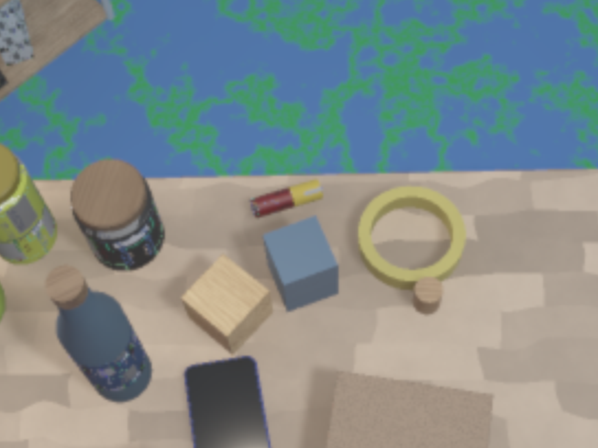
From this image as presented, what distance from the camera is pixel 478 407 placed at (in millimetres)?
913

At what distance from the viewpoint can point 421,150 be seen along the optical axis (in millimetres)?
2107

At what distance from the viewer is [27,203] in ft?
3.112

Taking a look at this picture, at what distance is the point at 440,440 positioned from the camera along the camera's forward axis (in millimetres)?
902

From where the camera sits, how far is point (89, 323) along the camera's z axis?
818 mm

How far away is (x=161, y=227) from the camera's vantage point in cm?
102.0

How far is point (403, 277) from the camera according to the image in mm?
991
